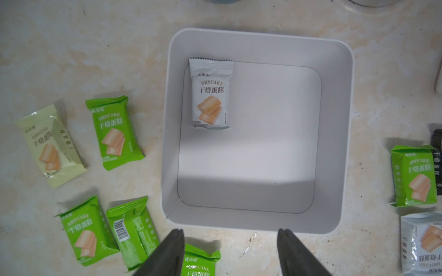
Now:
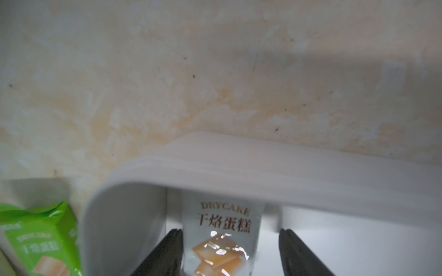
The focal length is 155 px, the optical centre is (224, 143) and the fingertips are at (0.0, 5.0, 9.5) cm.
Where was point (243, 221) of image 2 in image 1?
[220, 87]
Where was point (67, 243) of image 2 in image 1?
[127, 120]
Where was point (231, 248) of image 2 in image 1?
[216, 102]
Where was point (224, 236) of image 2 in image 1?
[212, 96]
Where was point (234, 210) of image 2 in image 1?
[216, 83]
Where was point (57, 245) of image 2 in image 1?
[121, 120]
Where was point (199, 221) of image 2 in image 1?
[200, 91]
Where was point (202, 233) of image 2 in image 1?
[201, 97]
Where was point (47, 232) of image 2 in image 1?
[117, 112]
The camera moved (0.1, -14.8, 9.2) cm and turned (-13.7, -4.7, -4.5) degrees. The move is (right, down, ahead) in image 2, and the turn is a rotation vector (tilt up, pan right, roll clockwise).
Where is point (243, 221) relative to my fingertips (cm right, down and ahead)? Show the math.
In image 1: (220, 87)
Lens distortion: small, but non-square pixels can throw off triangulation
Depth ~ 7.9 cm
Right of the camera ~ 1.0 cm
Down from the camera ~ 3.7 cm
Offset = (right, down, depth) - fingertips = (1.0, 3.7, 7.9) - (0.0, 5.0, 9.5) = (1.0, -1.3, -1.6) cm
Would the fingertips close on that exact spot? no
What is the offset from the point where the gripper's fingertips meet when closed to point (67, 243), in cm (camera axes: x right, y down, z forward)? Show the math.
In image 1: (127, 120)
Lens distortion: small
With the camera's turn undone = (127, 120) rotated by (13.7, 4.7, 4.5) degrees = (141, 75)
Parallax in y = 75 - 243 = -168 px
Pixels from centre = 75 - 143 = -68 px
Depth = (focal length * move down - pixels from centre * move ahead) / parallax = (155 * (-14.8) - (-68) * 9.2) / (-168) = (-2294 - (-625.6)) / (-168) = -1668.4 / (-168) = 9.9 cm
Right of the camera ~ -10.1 cm
Down from the camera ~ 6.0 cm
Offset = (right, down, depth) - fingertips = (-10.1, 6.0, 9.9) - (0.0, 5.0, 9.5) = (-10.1, 1.0, 0.4) cm
Would the fingertips close on that exact spot? no
